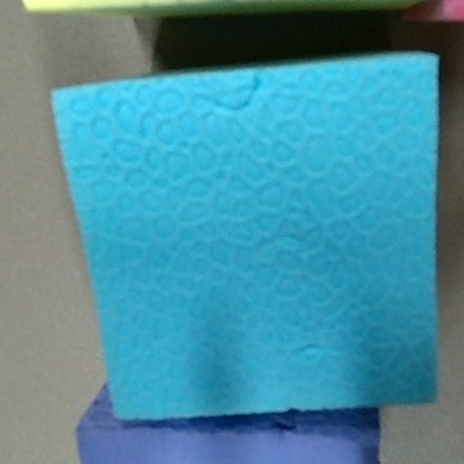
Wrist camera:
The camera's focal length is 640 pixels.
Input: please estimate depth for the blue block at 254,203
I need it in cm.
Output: Approximately 9.8 centimeters
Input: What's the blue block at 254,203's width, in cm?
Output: Approximately 5.5 centimeters
